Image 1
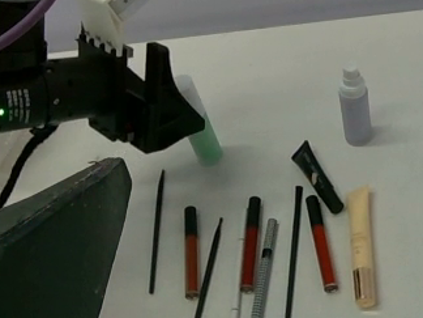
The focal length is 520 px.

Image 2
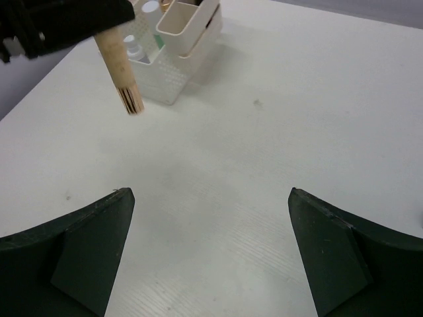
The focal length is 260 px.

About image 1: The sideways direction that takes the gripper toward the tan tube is right.
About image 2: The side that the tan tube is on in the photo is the left.
